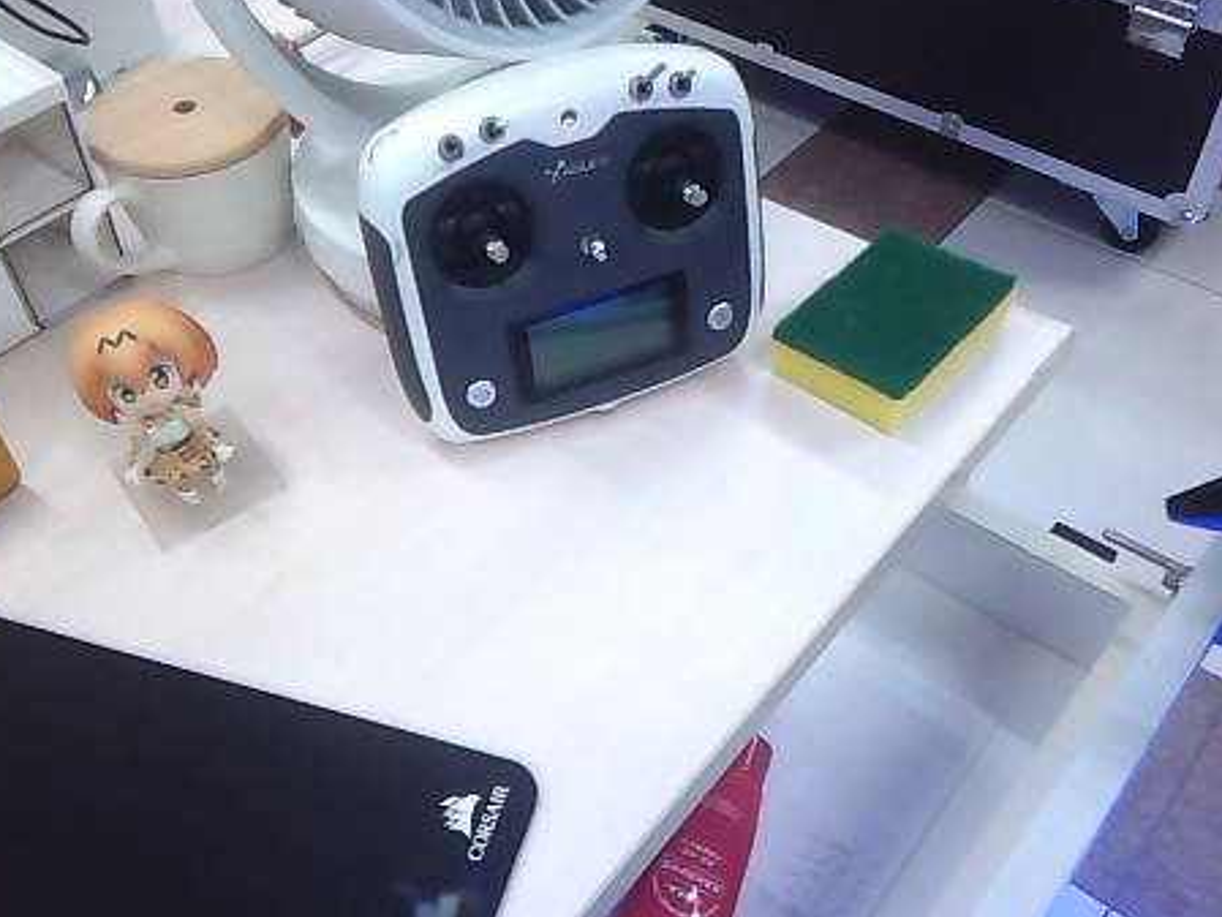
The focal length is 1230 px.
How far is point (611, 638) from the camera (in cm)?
49.8
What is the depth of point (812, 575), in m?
0.51
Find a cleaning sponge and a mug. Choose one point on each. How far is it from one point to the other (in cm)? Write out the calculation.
Cleaning sponge: pixel (902, 317), depth: about 57.9 cm
Mug: pixel (219, 221), depth: about 64.9 cm
Gap in the image plane: about 34.3 cm
Depth gap = 64.9 - 57.9 = 7.0 cm
Straight-line distance = sqrt(gap in the image plane^2 + depth gap^2) = sqrt(34.3^2 + 7.0^2) = 35.0 cm
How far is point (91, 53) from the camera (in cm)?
79.9
